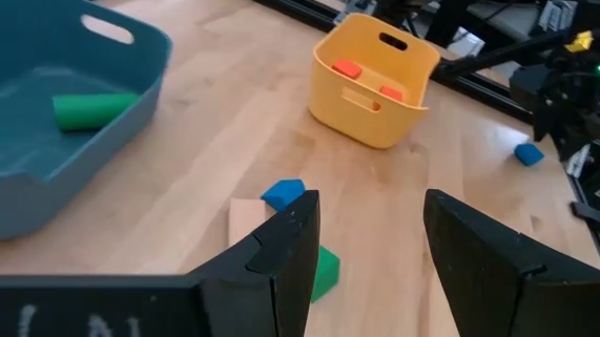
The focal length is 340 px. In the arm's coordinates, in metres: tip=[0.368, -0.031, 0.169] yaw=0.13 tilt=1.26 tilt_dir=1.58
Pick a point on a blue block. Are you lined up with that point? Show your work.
Blue block: pixel (288, 189)
Going straight down, the gripper lands: below the picture
Offset right in the picture: about -0.006 m
Offset up in the picture: about 0.139 m
Picture right, in the arm's axes = (cos(yaw), sin(yaw)) = (cos(0.13), sin(0.13)) = (0.992, 0.130)
Picture up, in the arm's axes = (-sin(yaw), cos(yaw)) = (-0.130, 0.992)
Move = offset right * picture right + offset up * picture up = -0.006 * (0.992, 0.130) + 0.139 * (-0.130, 0.992) = (-0.024, 0.137) m
Goal = tip + move = (0.368, -0.031) + (-0.024, 0.137) = (0.344, 0.106) m
Length of the move = sqrt((-0.024)^2 + 0.137^2) = 0.139 m
Lined up (within 0.02 m)? 0.139 >= 0.02, so no
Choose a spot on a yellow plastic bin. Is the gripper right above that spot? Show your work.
Yellow plastic bin: pixel (395, 58)
Going straight down, the gripper lands: below the picture
Offset right in the picture: about 0.116 m
Offset up in the picture: about 0.418 m
Picture right, in the arm's axes = (cos(yaw), sin(yaw)) = (cos(0.13), sin(0.13)) = (0.992, 0.130)
Picture up, in the arm's axes = (-sin(yaw), cos(yaw)) = (-0.130, 0.992)
Move = offset right * picture right + offset up * picture up = 0.116 * (0.992, 0.130) + 0.418 * (-0.130, 0.992) = (0.061, 0.430) m
Goal = tip + move = (0.368, -0.031) + (0.061, 0.430) = (0.429, 0.399) m
Length of the move = sqrt(0.061^2 + 0.430^2) = 0.434 m
Lined up (within 0.02 m)? 0.434 >= 0.02, so no
